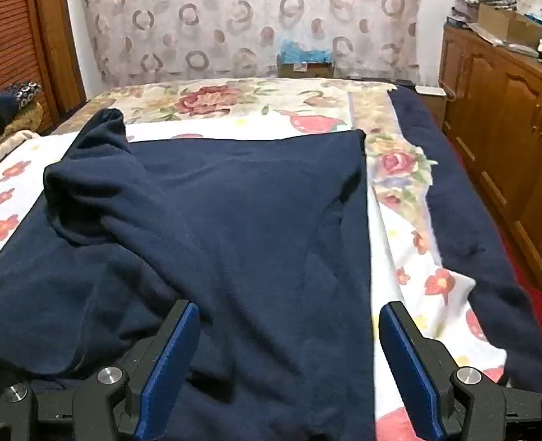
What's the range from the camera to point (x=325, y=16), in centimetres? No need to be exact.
175cm

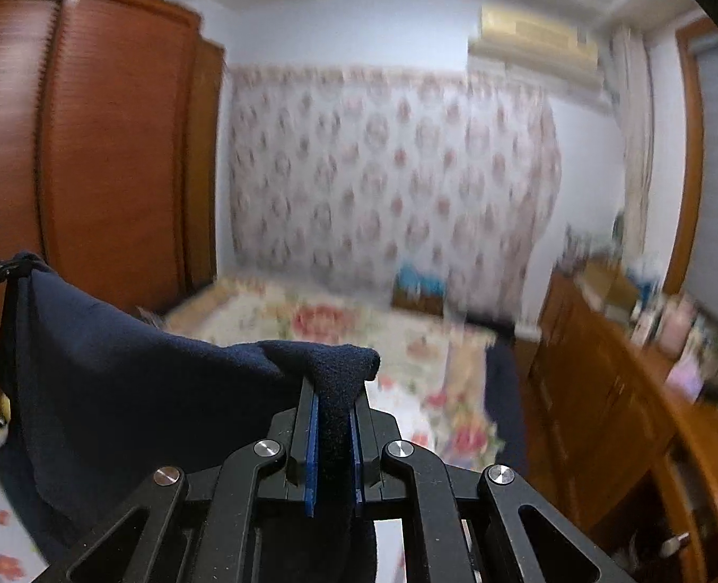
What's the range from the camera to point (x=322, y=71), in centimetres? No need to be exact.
179cm

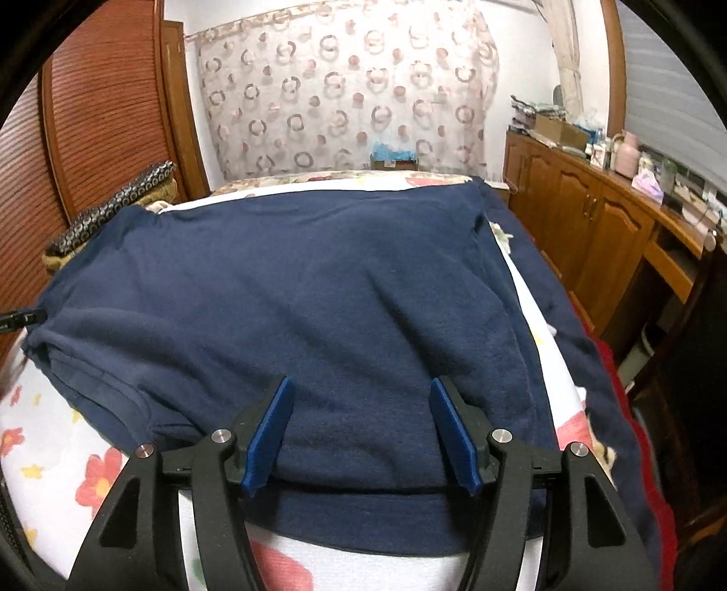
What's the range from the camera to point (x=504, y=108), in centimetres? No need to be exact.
143cm

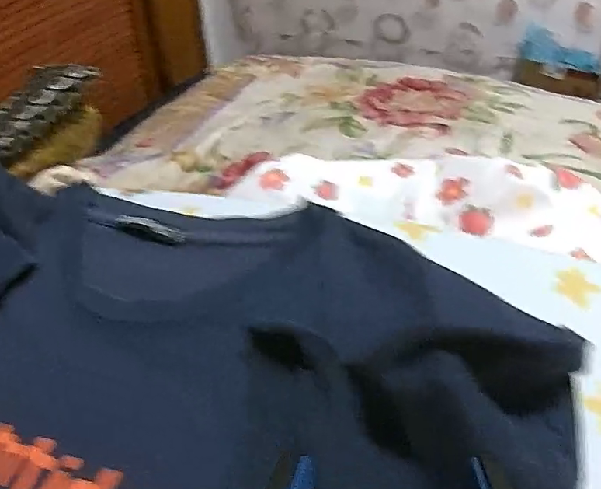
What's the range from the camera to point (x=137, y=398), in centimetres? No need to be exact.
19cm

